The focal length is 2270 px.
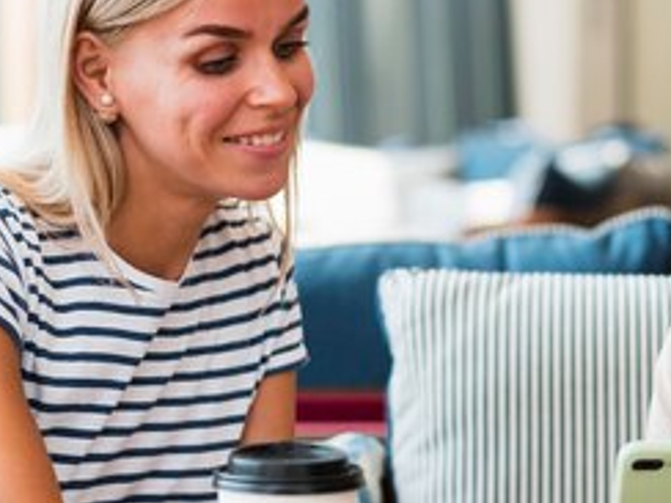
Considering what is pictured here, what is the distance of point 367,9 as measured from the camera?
12.5 m

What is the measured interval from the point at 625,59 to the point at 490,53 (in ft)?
2.87

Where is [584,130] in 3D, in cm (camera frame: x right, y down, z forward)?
(150, -73, 1362)

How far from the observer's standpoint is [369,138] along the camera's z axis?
12.2 metres

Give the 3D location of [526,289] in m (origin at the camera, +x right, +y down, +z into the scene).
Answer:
(0.23, 0.05, 2.75)

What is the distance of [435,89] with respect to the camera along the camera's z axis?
42.9 ft

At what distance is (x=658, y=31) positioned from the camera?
13.8 metres

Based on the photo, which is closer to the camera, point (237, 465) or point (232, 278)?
point (237, 465)

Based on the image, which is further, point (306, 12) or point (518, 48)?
point (518, 48)

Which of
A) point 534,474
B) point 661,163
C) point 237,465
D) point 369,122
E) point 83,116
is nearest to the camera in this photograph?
point 237,465

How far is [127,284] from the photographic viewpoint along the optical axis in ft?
6.84

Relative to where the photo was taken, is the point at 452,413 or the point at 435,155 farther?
the point at 435,155

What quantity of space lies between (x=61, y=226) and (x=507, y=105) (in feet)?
38.3

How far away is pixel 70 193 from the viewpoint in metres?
2.06

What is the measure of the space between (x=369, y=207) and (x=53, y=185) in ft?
20.4

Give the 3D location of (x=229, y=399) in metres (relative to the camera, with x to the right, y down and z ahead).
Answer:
(-0.10, 0.14, 2.17)

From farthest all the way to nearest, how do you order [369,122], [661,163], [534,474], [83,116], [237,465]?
1. [369,122]
2. [661,163]
3. [534,474]
4. [83,116]
5. [237,465]

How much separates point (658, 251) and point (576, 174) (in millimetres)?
4535

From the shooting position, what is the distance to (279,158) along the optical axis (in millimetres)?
2047

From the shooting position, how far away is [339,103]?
11.8 meters

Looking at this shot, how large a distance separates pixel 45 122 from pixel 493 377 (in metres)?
0.80

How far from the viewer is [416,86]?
12.9 metres

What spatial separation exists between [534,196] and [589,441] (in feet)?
15.5
